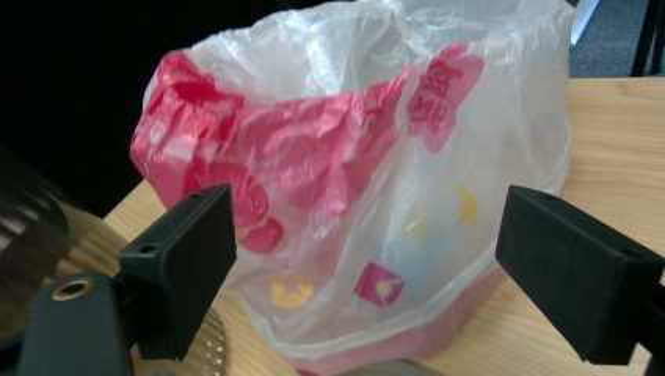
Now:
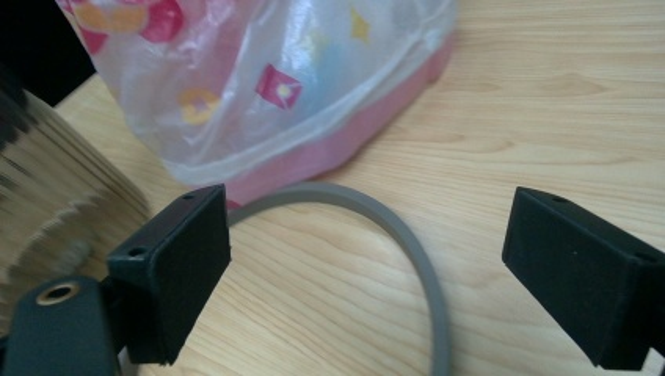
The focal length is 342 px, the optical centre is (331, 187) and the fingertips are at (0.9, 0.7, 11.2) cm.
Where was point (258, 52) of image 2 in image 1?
[358, 254]
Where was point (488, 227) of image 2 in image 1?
out of view
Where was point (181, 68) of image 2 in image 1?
[276, 272]
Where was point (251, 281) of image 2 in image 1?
out of view
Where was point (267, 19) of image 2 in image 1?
[369, 220]
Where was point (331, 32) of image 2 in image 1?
[438, 219]
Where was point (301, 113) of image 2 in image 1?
[401, 306]
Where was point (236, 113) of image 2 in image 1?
[330, 311]
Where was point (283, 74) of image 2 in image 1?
[383, 269]
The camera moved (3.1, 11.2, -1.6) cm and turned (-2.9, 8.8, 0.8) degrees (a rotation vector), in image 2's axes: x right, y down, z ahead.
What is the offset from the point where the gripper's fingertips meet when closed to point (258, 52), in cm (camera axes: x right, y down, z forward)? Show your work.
In image 1: (358, 254)
Lens distortion: small
With the camera's turn undone = (358, 254) rotated by (2.9, -8.8, -0.8) degrees = (306, 236)
Shift in y = 236 - 52 = 184 px
Pixels from centre = 236 - 187 = 49 px
Depth = (focal length * move down - pixels from centre * move ahead) / shift = (342 * 11.2 - 49 * (-1.6)) / 184 = (3830.4 - (-78.4)) / 184 = 3908.8 / 184 = 21.2 cm
Right of the camera = (x - centre x) * depth / focal length = (258 - 331) * 21.2 / 342 = -4.5 cm
Down from the camera = (y - centre y) * depth / focal length = (52 - 187) * 21.2 / 342 = -8.4 cm
From the fingertips = (right, down, depth) - fingertips = (-4.5, -8.4, 21.2) - (0.9, 0.7, 11.2) = (-5.4, -9.1, 10.0) cm
Would the fingertips close on that exact spot? no
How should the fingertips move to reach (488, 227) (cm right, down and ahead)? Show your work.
In image 1: out of view, so can't triangulate
Depth: about 20.7 cm
Right of the camera = (x - centre x) * depth / focal length = (488 - 331) * 20.7 / 342 = 9.5 cm
Down from the camera = (y - centre y) * depth / focal length = (227 - 187) * 20.7 / 342 = 2.4 cm
From the fingertips = (right, down, depth) - fingertips = (9.5, 2.4, 20.7) - (0.9, 0.7, 11.2) = (8.6, 1.7, 9.5) cm
Would the fingertips close on that exact spot? no
